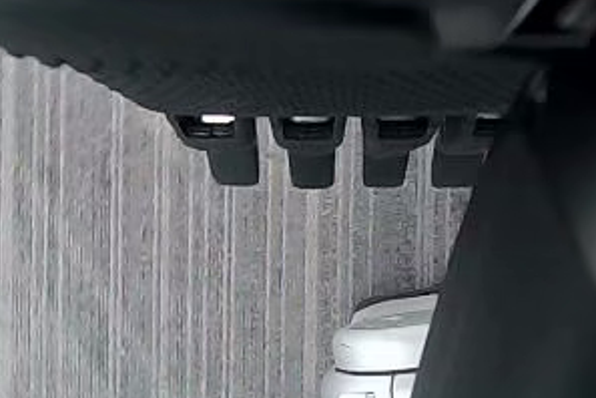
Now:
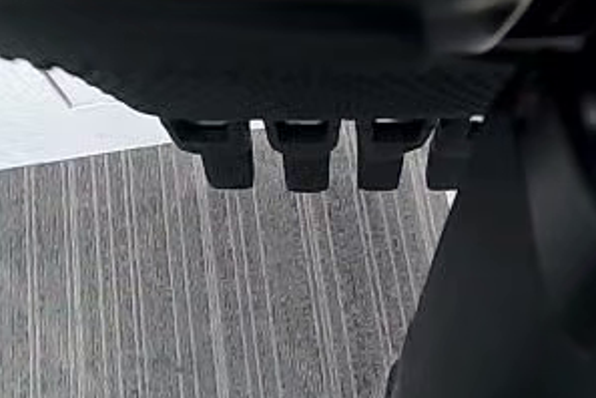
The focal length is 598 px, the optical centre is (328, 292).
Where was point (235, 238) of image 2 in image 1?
hidden
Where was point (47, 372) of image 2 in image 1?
[130, 134]
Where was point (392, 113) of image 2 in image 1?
on the gripper
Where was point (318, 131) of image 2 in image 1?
on the gripper
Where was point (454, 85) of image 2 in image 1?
on the gripper
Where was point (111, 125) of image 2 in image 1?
out of view
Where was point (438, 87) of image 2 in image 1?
on the gripper
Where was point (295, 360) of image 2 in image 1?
hidden
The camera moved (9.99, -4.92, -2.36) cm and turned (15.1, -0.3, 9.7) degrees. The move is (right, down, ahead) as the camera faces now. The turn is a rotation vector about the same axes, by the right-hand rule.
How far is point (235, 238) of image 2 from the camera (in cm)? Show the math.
Match in image 1: hidden, so can't triangulate
Depth by eye ≈ 70.8 cm
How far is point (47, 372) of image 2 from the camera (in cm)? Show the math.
Match in image 1: (130, 134)
Lens distortion: small
Without the rotation = (130, 134) rotated by (-15.1, 0.3, -9.7) degrees = (129, 329)
Shift in x = 129 − 47 = 82 px
Pixels from centre = 129 − 328 = -199 px
Depth = (focal length × move right − pixels from centre × move ahead) ÷ shift = (598 × 9.99 − (-199) × (-2.36)) ÷ 82 = (5974.02 − 469.64) ÷ 82 = 5504.38 ÷ 82 = 67.1 cm
